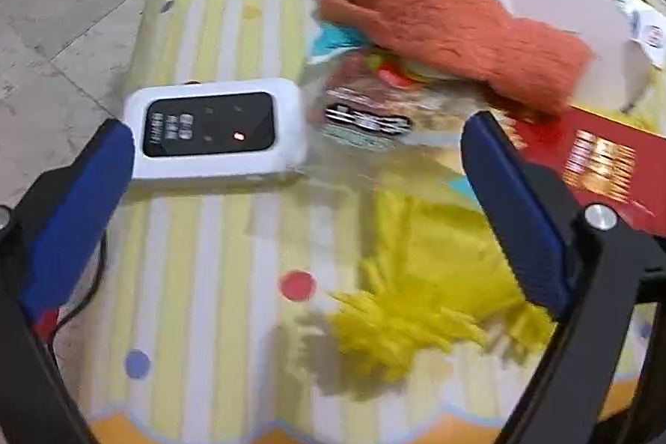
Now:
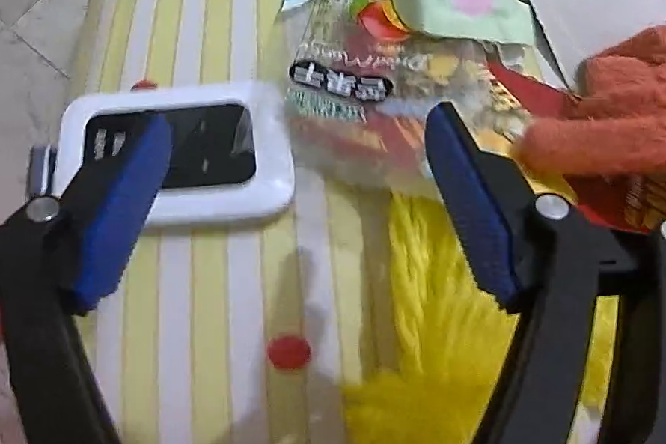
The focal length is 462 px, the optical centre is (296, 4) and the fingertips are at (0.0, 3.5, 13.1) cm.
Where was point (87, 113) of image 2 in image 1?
[148, 99]
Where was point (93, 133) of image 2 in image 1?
[152, 115]
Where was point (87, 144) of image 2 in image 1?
[147, 123]
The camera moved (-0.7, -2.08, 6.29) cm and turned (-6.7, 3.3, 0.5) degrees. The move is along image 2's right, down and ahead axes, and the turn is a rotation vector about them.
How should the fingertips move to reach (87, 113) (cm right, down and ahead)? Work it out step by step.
Match in image 1: (148, 99)
Lens distortion: significant, but it mostly cancels in the depth
Corrected for the turn = (148, 99) rotated by (6.7, -3.3, -0.5) degrees = (122, 46)
Shift in y = 46 − 113 = -67 px
Pixels from centre = 46 − 4 = 42 px
Depth = (focal length × move down − pixels from centre × move ahead) / shift = (462 × (-2.08) − 42 × 6.29) / (-67) = (-960.96 − 264.18) / (-67) = -1225.14 / (-67) = 18.3 cm
Right of the camera ≈ -9.0 cm
Down from the camera ≈ 4.7 cm
Offset = (right, down, depth) − fingertips = (-9.0, 4.7, 18.3) − (0.0, 3.5, 13.1) = (-9.0, 1.2, 5.2) cm
If I closed now, would that point be between the fingertips? no
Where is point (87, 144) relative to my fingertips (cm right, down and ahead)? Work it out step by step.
Match in image 1: (147, 123)
Lens distortion: too large to triangulate
Estimated depth ≈ 16.8 cm
Right of the camera ≈ -8.5 cm
Down from the camera ≈ 5.7 cm
Offset = (right, down, depth) − fingertips = (-8.5, 5.7, 16.8) − (0.0, 3.5, 13.1) = (-8.5, 2.2, 3.7) cm
If I closed now, would that point be between the fingertips? no
